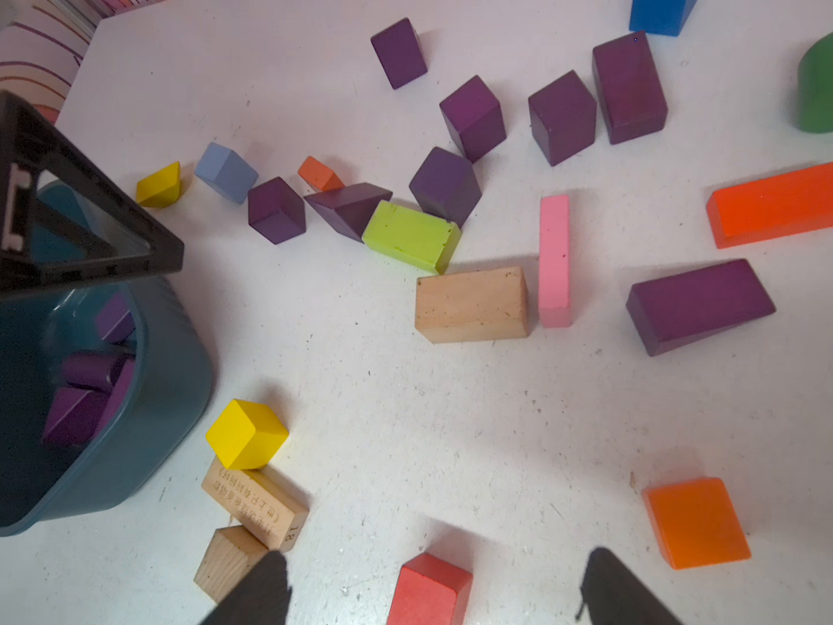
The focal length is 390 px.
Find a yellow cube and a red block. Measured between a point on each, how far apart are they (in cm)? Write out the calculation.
Yellow cube: pixel (246, 435), depth: about 24.3 cm
Red block: pixel (432, 586), depth: about 18.5 cm
Difference across the image: about 12.8 cm
Depth difference = 24.3 - 18.5 = 5.8 cm
Distance = sqrt(difference across the image^2 + depth difference^2) = sqrt(12.8^2 + 5.8^2) = 14.1 cm
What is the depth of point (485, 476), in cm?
21.8
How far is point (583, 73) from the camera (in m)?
0.261
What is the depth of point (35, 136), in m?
0.142
